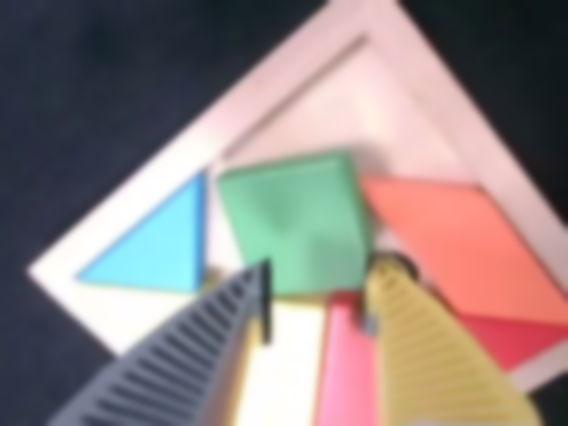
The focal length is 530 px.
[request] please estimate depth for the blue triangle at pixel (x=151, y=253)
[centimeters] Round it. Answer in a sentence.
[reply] The distance between the lens and the blue triangle at pixel (x=151, y=253) is 14 cm.
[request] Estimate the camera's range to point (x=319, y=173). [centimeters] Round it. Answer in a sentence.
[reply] From the lens, point (x=319, y=173) is about 13 cm away.
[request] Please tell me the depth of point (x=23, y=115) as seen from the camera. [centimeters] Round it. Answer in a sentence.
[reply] The estimated depth of point (x=23, y=115) from the camera is 13 cm.
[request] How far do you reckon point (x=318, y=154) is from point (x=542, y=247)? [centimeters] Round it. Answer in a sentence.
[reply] The 3D distance between point (x=318, y=154) and point (x=542, y=247) comes to 6 cm.
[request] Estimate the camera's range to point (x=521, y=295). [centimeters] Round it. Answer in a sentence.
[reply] The photo places point (x=521, y=295) at a depth of 14 cm.
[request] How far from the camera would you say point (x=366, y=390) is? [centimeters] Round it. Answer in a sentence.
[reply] Point (x=366, y=390) is at a depth of 15 cm.
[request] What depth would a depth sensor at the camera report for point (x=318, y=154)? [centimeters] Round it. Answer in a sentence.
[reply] Looking through the camera, point (x=318, y=154) is about 13 cm away.
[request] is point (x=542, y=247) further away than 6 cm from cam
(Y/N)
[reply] Y.
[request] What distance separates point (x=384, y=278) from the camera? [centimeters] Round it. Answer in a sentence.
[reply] Along the camera's viewing axis, point (x=384, y=278) is 12 cm out.
